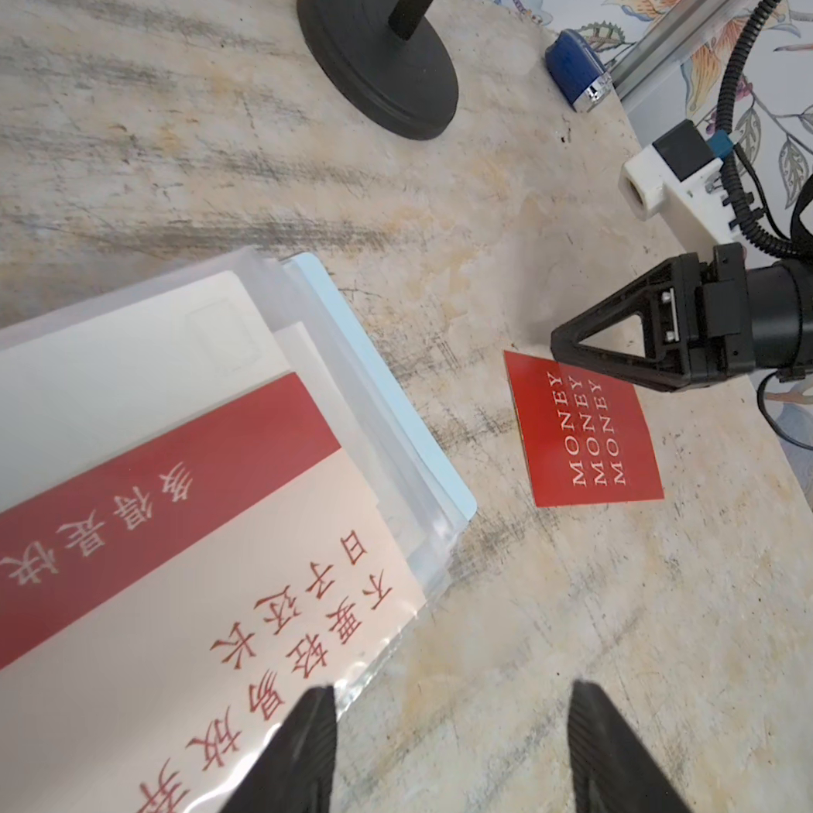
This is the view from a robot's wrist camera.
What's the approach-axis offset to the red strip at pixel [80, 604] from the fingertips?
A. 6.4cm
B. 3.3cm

B

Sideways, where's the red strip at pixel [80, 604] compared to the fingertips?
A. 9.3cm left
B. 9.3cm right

A

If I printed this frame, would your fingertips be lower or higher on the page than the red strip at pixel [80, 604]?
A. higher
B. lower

B

